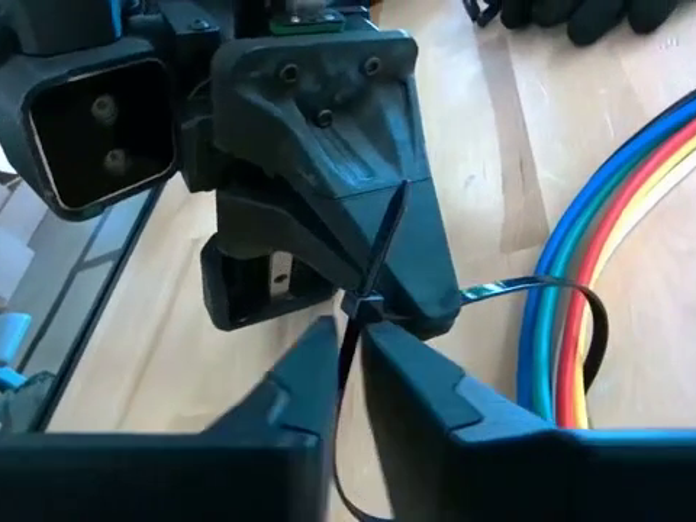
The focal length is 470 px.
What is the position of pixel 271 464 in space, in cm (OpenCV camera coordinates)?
(-0.6, 1.5, 3.3)

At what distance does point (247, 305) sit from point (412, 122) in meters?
0.101

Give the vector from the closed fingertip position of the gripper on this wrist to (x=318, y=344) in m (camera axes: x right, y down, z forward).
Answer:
(-0.010, -0.004, -0.024)

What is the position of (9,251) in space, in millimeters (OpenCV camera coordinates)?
(-2130, -59, 2803)

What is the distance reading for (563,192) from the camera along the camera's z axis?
199mm

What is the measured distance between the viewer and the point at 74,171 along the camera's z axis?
4.95 inches

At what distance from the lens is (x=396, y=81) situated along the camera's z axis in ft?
0.417

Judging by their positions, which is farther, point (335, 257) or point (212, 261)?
point (212, 261)

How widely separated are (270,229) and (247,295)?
69 millimetres

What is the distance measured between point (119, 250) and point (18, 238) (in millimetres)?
3181

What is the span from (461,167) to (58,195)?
0.180 meters

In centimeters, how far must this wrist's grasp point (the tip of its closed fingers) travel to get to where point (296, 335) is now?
11.9

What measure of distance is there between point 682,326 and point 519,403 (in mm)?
53

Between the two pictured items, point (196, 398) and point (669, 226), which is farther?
point (196, 398)

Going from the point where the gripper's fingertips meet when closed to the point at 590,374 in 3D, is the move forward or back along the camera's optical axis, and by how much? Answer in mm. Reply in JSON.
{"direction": "forward", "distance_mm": 40}

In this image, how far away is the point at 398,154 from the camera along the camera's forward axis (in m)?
0.115

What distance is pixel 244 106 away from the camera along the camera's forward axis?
0.353 ft

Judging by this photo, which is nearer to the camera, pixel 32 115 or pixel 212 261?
pixel 32 115

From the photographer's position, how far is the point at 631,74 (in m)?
0.220

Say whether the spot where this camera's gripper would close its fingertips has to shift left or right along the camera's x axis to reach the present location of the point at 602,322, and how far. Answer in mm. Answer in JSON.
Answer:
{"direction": "right", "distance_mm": 79}

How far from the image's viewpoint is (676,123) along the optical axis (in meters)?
0.190

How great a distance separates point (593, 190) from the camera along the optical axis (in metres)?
0.189

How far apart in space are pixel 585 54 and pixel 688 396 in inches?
7.17

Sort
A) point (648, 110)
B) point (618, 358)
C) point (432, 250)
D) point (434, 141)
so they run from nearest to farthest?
point (432, 250) < point (618, 358) < point (648, 110) < point (434, 141)

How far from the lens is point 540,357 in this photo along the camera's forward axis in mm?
153

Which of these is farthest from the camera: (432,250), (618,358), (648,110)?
(648,110)

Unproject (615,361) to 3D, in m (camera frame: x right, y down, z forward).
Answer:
(0.082, 0.031, 0.148)
